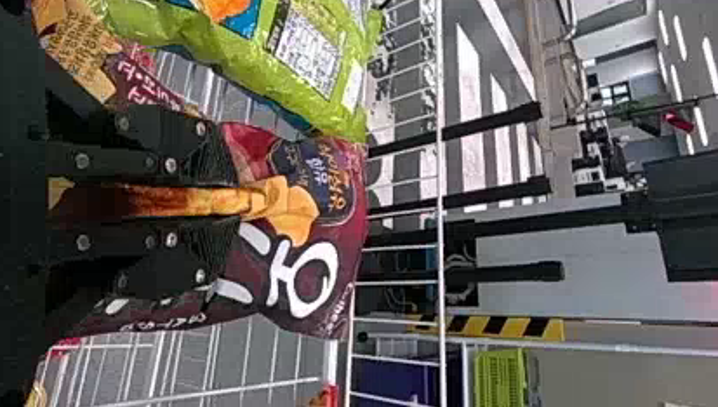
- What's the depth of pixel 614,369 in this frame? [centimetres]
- 148.9cm.
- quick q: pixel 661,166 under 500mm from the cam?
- No.
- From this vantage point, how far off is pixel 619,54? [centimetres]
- 763.1cm.
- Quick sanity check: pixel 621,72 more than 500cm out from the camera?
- Yes.
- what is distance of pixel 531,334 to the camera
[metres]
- 1.639m.
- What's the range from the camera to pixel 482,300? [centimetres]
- 190.1cm.
